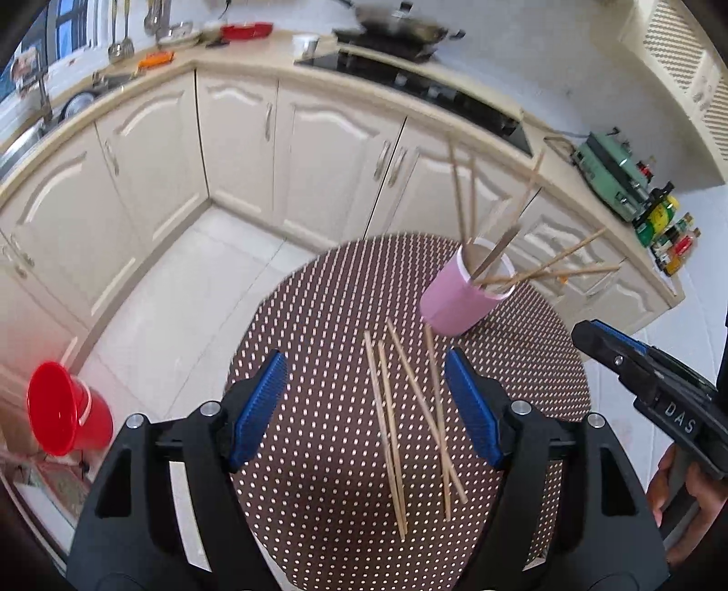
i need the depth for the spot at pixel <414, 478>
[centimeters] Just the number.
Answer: 24.3
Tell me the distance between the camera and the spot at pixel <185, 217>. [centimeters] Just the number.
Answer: 105.3
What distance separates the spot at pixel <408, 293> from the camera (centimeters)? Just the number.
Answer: 37.5
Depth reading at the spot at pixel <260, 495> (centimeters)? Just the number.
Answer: 19.9
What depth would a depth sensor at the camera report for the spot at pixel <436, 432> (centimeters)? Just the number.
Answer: 27.1
